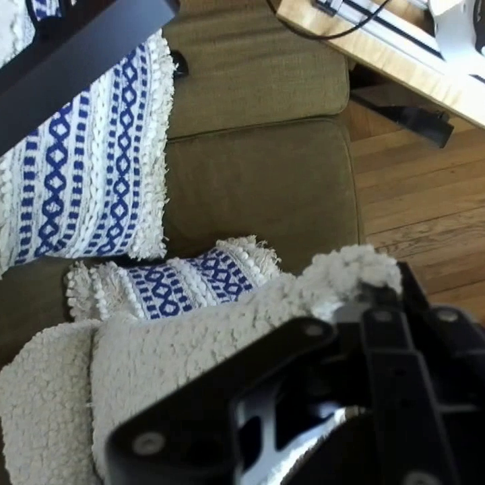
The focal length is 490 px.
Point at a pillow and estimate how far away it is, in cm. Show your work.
Pixel: (155, 292)
Opposite edges: (68, 298), (277, 266)
Size in pixels = √((277 - 68)² + (298 - 266)²) = 211 px
Physical size ≈ 41.7 cm
Distance = focal length · physical size / size in pixels = 490 · 41.7 / 211 = 96.8 cm
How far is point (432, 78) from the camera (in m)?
0.89
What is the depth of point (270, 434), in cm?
10.9
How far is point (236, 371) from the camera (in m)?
0.10
